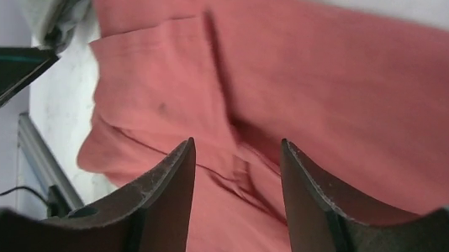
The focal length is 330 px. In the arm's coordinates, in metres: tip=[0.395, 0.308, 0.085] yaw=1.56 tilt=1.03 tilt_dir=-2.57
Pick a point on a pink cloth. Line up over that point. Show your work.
Pink cloth: pixel (397, 104)
Where the gripper would land: (313, 131)
Error right in the picture ≈ 0.048 m
Error up in the picture ≈ 0.019 m
Picture right, in the arm's axes = (cos(yaw), sin(yaw)) = (cos(1.56), sin(1.56)) = (0.011, 1.000)
Picture up, in the arm's axes = (-sin(yaw), cos(yaw)) = (-1.000, 0.011)
Move = error right × picture right + error up × picture up = 0.048 × (0.011, 1.000) + 0.019 × (-1.000, 0.011) = (-0.018, 0.048) m
New position = tip + move = (0.395, 0.308) + (-0.018, 0.048) = (0.377, 0.356) m
Length of the move = √((-0.018)² + 0.048²) = 0.051 m
Lined up before moving (within 0.02 m)? 0.051 ≥ 0.02, so no
